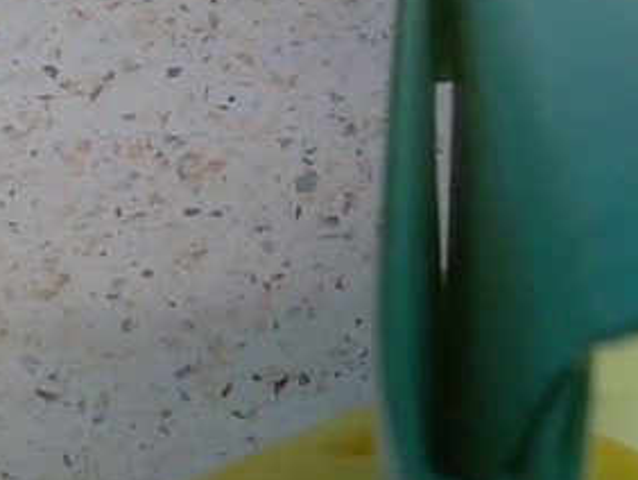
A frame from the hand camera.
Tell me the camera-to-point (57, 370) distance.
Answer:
16.3 cm
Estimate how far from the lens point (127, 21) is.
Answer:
19.4 cm
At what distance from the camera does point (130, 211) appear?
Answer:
17.5 cm
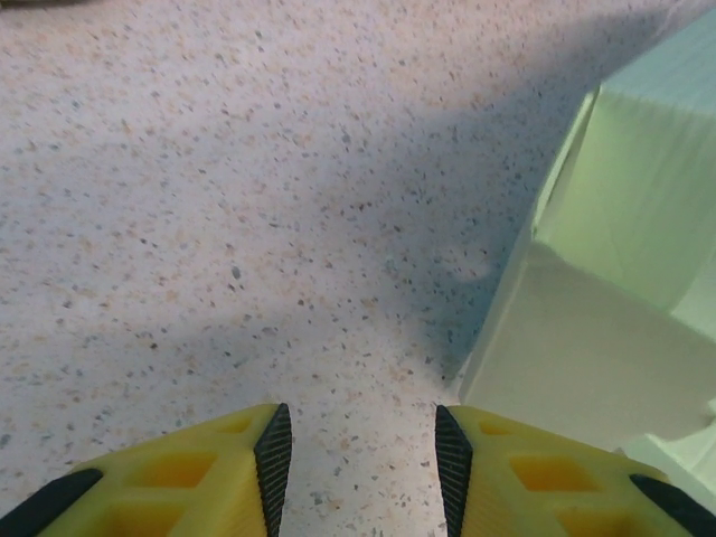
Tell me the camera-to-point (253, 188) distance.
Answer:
19.5 cm
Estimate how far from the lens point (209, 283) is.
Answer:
17.5 cm
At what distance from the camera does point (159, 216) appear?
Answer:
18.5 cm
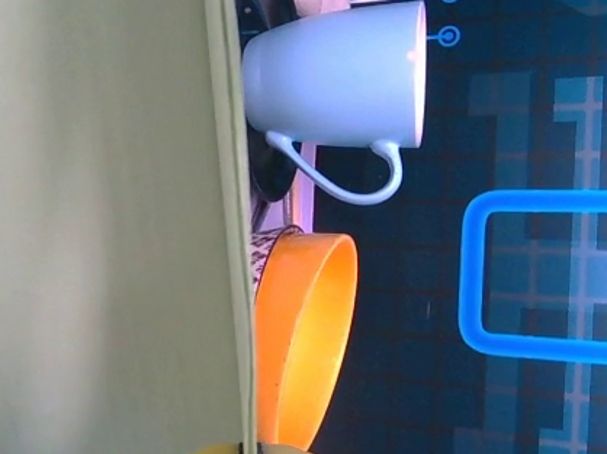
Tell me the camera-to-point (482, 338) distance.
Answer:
47.1 cm
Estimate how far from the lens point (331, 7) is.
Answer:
47.3 cm
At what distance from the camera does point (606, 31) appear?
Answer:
46.9 cm
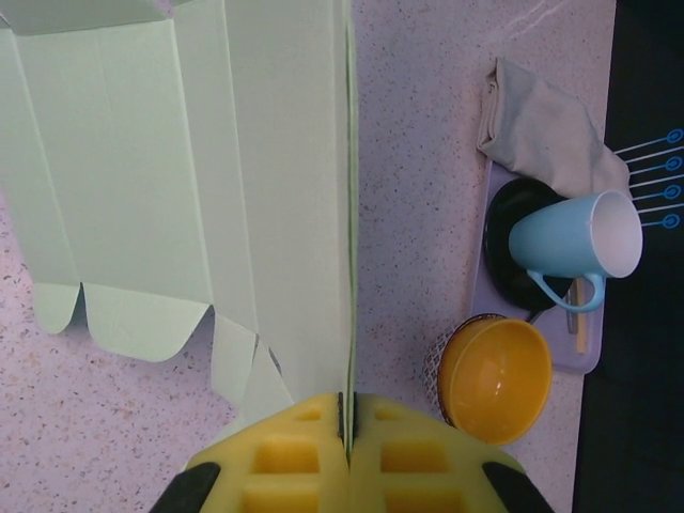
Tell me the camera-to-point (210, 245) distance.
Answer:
23.0 cm
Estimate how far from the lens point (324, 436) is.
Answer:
7.0 cm
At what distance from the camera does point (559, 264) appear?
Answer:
41.0 cm
